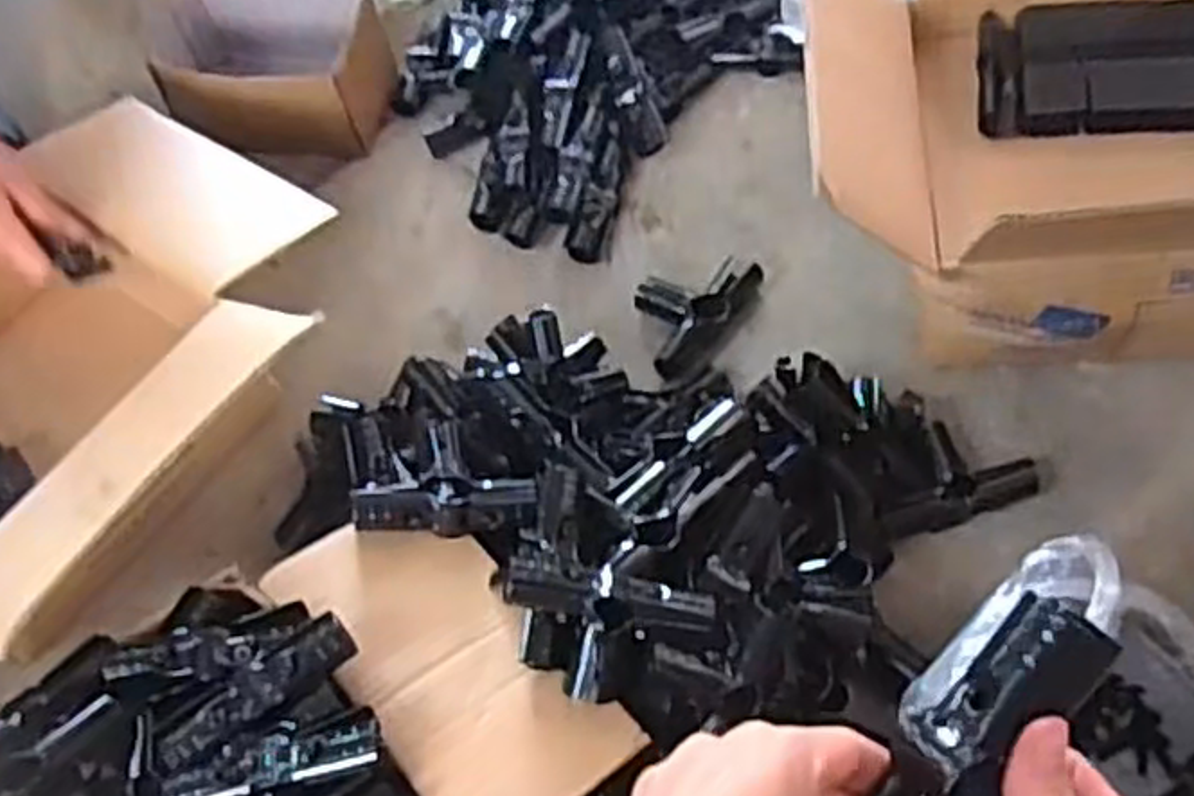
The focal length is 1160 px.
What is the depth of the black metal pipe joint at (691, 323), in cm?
102.0
